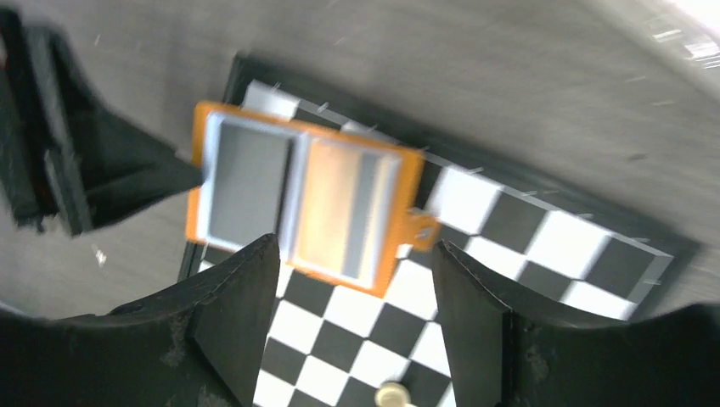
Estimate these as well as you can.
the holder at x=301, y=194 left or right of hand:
Left
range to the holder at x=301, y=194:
245 mm
